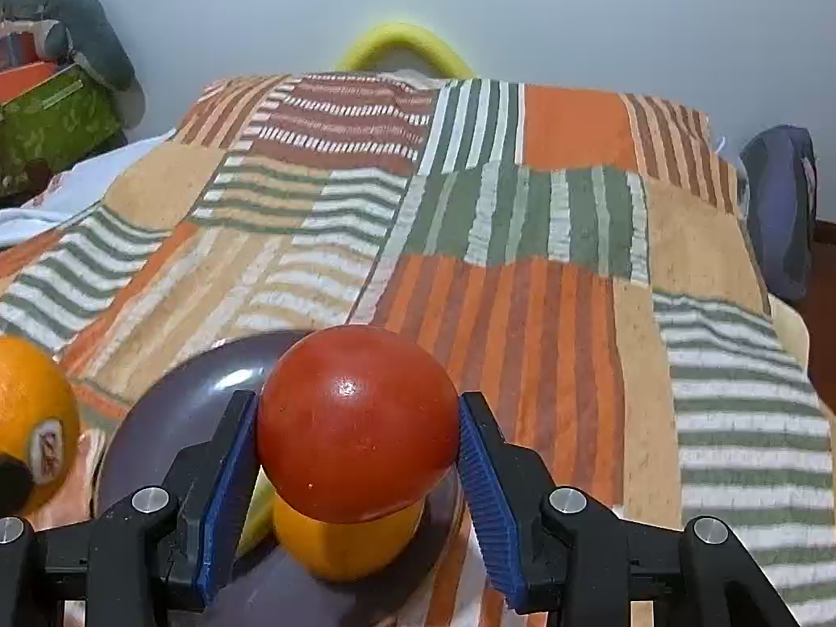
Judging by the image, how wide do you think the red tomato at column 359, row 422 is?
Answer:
44 millimetres
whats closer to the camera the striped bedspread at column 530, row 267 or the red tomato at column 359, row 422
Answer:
The red tomato
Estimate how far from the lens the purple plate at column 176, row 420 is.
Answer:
276 millimetres
